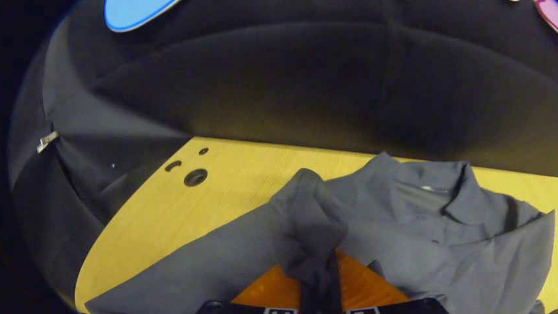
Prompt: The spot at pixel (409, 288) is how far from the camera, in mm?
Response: Approx. 135 mm

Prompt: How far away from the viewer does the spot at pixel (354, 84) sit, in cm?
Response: Approx. 22.8 cm

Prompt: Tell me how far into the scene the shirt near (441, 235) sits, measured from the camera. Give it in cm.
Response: Approx. 18.5 cm

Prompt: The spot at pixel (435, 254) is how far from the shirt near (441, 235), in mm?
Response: Approx. 42 mm

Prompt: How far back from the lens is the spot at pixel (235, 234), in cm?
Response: Approx. 25.1 cm

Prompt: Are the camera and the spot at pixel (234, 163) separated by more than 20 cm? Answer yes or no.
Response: Yes

